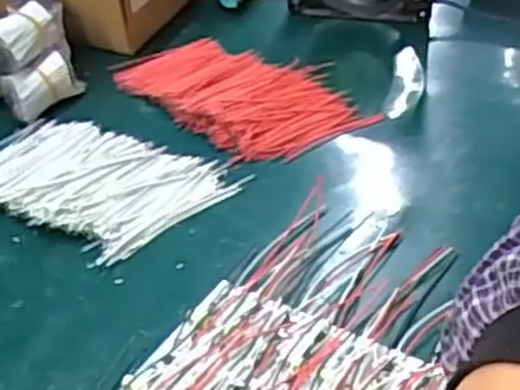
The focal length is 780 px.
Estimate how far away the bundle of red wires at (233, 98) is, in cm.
53.8
